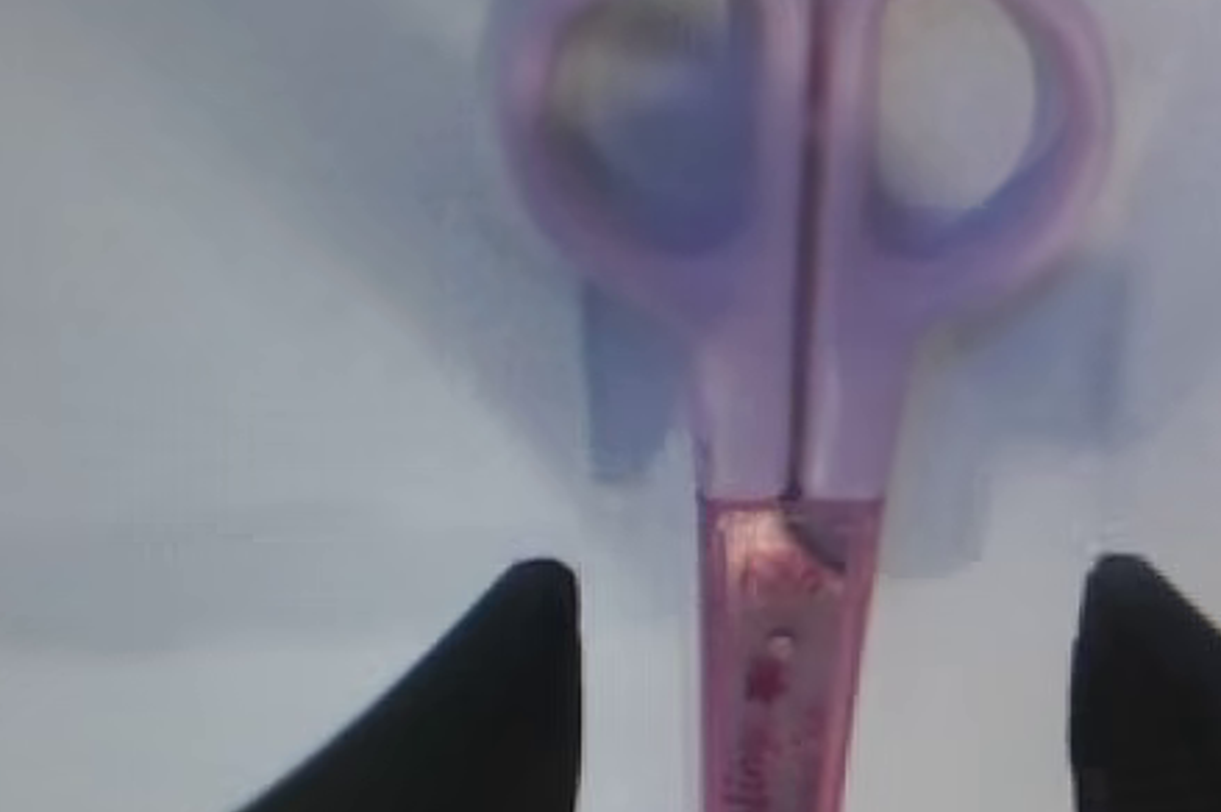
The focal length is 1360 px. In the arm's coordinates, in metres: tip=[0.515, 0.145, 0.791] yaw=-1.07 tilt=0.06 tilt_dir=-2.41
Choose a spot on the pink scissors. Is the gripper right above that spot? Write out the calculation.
Pink scissors: pixel (796, 424)
Going straight down, the gripper lands at: (827, 560)
Gap right in the picture ≈ -0.003 m
Gap up in the picture ≈ 0.015 m
Picture right, in the arm's axes = (cos(yaw), sin(yaw)) = (cos(-1.07), sin(-1.07)) = (0.480, -0.877)
Picture up, in the arm's axes = (-sin(yaw), cos(yaw)) = (0.877, 0.480)
Move = gap right · picture right + gap up · picture up = -0.003 · (0.480, -0.877) + 0.015 · (0.877, 0.480) = (0.012, 0.010) m
New position = tip + move = (0.515, 0.145) + (0.012, 0.010) = (0.527, 0.155) m
Distance to move = √(0.012² + 0.010²) = 0.016 m
Lined up (within 0.02 m)? 0.016 < 0.02, so yes
